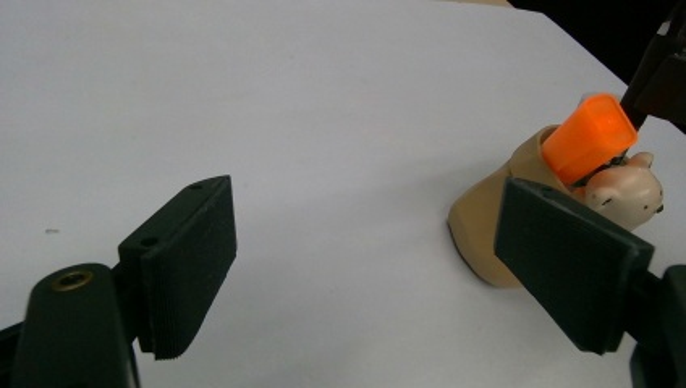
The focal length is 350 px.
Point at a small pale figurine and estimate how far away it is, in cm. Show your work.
Pixel: (628, 188)
Edge pixels: (610, 169), (645, 221)
Apparent size = √((645 − 610)² + (221 − 169)²) = 63 px
Real size ≈ 2.5 cm
Depth = focal length × real size ÷ apparent size = 350 × 2.5 ÷ 63 = 13.9 cm
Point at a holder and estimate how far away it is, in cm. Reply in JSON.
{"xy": [486, 231], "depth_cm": 20.0}
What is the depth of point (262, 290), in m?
0.175
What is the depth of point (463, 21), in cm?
44.4
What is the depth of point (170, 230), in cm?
7.3
